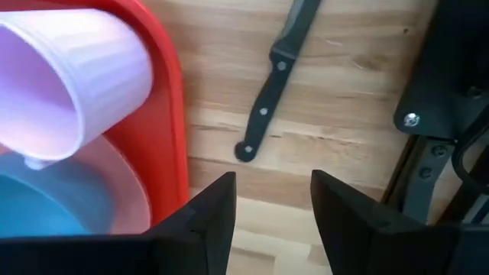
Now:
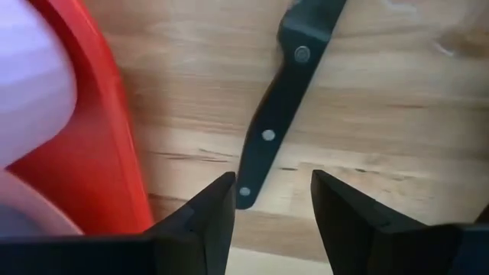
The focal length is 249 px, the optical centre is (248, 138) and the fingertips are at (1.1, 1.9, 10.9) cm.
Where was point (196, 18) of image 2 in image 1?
[226, 43]
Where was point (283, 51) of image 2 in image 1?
[272, 64]
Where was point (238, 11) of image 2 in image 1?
[249, 40]
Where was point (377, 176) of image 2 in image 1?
[331, 142]
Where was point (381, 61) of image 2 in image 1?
[325, 71]
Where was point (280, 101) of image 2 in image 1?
[271, 92]
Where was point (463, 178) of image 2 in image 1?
[383, 143]
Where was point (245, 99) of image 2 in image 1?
[250, 91]
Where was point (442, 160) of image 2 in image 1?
[369, 131]
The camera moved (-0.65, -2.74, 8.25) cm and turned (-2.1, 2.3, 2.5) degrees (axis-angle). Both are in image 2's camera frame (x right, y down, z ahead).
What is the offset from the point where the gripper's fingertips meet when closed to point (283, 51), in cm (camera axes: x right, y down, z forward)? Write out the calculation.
Match in image 1: (272, 64)
Lens distortion: small
Corrected for the turn = (272, 64) rotated by (2.1, -2.3, -2.5) degrees = (259, 53)
Disparity in x = 259 - 283 = -24 px
Pixels from centre = 259 - 248 = 11 px
Depth = (focal length * move right - pixels from centre * move ahead) / disparity = (249 * (-0.65) - 11 * 8.25) / (-24) = (-161.85 - 90.75) / (-24) = -252.6 / (-24) = 10.5 cm
Right of the camera = (x - centre x) * depth / focal length = (283 - 248) * 10.5 / 249 = 1.5 cm
Down from the camera = (y - centre y) * depth / focal length = (51 - 138) * 10.5 / 249 = -3.7 cm
From the fingertips = (right, down, depth) - fingertips = (1.5, -3.7, 10.5) - (1.1, 1.9, 10.9) = (0.4, -5.6, -0.4) cm
Is that point where the fingertips would close? no
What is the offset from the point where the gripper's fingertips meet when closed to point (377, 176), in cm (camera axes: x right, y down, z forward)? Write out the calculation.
Match in image 1: (331, 142)
Lens distortion: small
Corrected for the turn = (331, 142) rotated by (2.1, -2.3, -2.5) degrees = (320, 130)
Disparity in x = 320 - 377 = -57 px
Pixels from centre = 320 - 248 = 72 px
Depth = (focal length * move right - pixels from centre * move ahead) / disparity = (249 * (-0.65) - 72 * 8.25) / (-57) = (-161.85 - 594) / (-57) = -755.85 / (-57) = 13.3 cm
Right of the camera = (x - centre x) * depth / focal length = (377 - 248) * 13.3 / 249 = 6.9 cm
Down from the camera = (y - centre y) * depth / focal length = (176 - 138) * 13.3 / 249 = 2.0 cm
From the fingertips = (right, down, depth) - fingertips = (6.9, 2.0, 13.3) - (1.1, 1.9, 10.9) = (5.8, 0.1, 2.4) cm
Is that point where the fingertips would close? no
